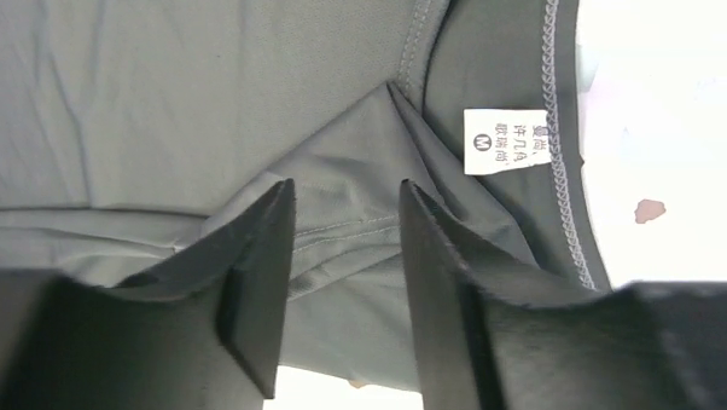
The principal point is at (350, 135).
[request] Report the 3D vector pointing from the gripper's fingertips to the label. Axes: x right, y forward, z up. Units: cm.
[reply] (6.0, 3.3, 1.6)
